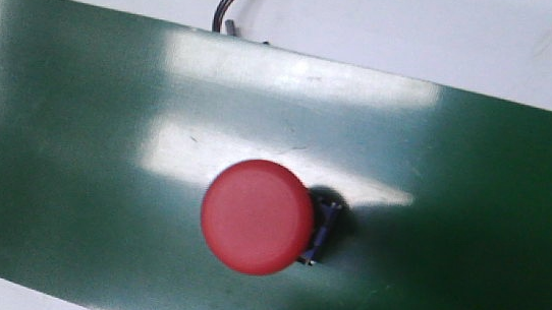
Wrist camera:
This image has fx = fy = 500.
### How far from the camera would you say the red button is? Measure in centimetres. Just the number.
15.1

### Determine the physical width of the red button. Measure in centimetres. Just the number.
3.4

